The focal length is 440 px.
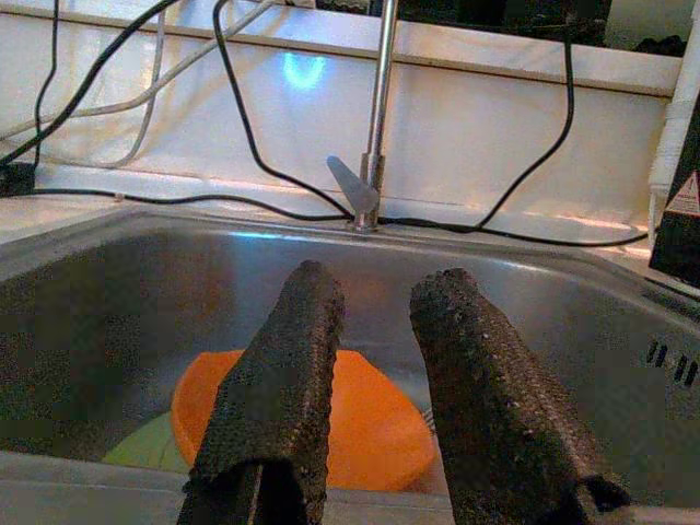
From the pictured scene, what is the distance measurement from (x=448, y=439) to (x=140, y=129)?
53.5 cm

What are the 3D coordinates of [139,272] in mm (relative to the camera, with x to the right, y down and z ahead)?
(-190, 14, 394)

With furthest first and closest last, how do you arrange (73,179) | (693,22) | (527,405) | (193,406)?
(73,179)
(693,22)
(193,406)
(527,405)

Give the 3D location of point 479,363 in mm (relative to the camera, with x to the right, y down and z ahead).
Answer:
(21, 17, 71)

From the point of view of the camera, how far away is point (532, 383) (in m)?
0.065

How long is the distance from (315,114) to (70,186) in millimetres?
300

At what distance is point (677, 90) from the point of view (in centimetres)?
45.2

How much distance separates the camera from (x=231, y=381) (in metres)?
0.066

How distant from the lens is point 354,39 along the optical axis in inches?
19.16

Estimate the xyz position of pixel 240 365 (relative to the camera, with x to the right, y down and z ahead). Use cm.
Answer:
(-1.7, 1.7, 6.9)

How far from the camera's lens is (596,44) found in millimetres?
514

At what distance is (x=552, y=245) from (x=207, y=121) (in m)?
0.444

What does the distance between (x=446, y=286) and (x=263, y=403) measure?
5.0cm

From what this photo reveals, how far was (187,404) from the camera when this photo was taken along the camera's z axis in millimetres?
316

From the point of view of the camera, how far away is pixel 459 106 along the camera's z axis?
0.524 meters

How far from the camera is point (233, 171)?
53.1cm

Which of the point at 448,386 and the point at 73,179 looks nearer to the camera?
the point at 448,386

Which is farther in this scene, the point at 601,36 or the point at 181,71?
the point at 601,36

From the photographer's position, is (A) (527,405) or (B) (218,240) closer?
(A) (527,405)

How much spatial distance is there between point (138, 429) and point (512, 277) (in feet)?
1.248

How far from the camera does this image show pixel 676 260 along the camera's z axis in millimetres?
425

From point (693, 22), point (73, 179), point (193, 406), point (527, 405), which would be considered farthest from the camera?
point (73, 179)

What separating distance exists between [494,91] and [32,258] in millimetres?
490
